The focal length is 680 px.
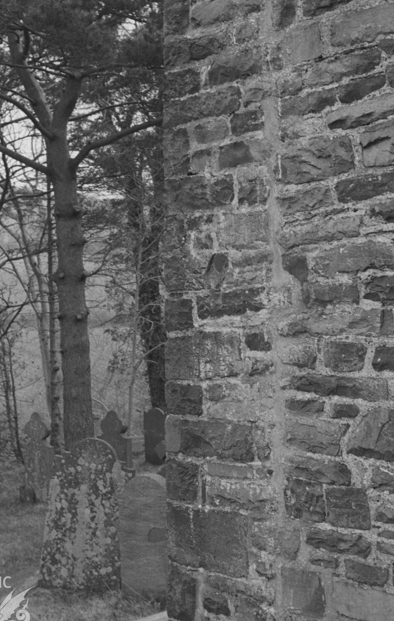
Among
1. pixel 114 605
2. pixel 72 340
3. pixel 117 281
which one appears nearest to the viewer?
pixel 114 605

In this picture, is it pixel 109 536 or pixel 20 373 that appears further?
pixel 20 373

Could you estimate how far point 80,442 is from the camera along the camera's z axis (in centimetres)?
575

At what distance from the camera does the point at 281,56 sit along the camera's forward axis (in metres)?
3.22

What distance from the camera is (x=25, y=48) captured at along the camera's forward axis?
8.65 metres

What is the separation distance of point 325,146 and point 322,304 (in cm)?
71

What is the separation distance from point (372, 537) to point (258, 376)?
0.86 metres

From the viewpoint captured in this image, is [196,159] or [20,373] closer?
[196,159]

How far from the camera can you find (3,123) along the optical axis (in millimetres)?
11838

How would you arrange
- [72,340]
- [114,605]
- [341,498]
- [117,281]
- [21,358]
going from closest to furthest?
[341,498] < [114,605] < [72,340] < [117,281] < [21,358]

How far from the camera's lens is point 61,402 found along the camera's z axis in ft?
58.0

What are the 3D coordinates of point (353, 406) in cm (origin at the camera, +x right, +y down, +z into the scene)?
(68, 42, 298)

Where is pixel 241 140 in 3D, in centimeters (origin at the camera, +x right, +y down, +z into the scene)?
(22, -83, 333)

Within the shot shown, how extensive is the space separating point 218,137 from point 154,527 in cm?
346

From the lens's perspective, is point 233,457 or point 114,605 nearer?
point 233,457

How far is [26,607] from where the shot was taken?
5425 mm

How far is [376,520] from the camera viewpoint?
2900mm

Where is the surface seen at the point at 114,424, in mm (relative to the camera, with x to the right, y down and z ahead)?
(-1292, 1781, 10718)

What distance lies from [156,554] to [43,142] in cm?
1115

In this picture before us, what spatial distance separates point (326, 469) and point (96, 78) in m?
8.75

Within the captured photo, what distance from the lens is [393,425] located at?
9.44 feet

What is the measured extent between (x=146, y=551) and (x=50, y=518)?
2.86 feet

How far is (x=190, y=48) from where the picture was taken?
11.5 feet
